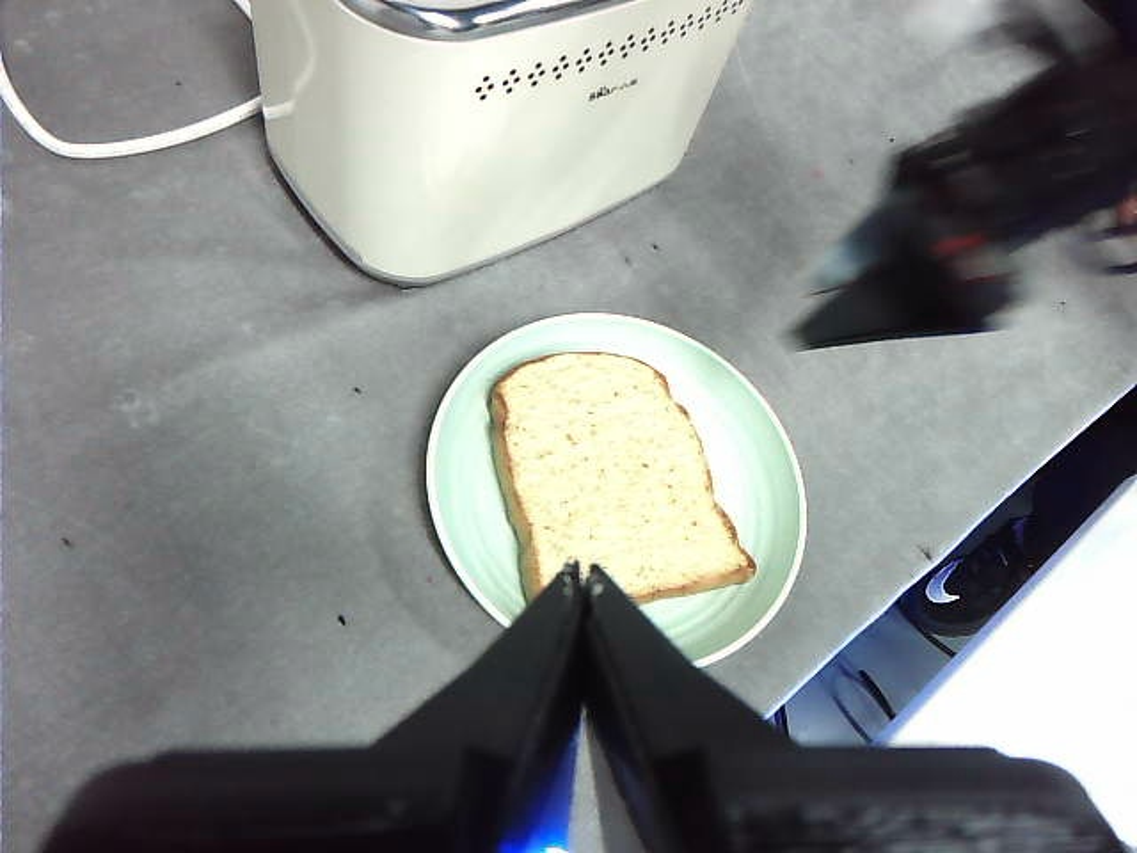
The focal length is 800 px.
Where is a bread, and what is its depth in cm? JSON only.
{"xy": [597, 452], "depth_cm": 43.2}
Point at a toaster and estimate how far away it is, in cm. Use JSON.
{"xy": [448, 134], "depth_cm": 35.9}
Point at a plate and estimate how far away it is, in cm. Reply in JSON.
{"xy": [752, 461], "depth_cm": 45.0}
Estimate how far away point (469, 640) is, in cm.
38.2
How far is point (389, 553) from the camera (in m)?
0.39
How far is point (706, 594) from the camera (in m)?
0.41
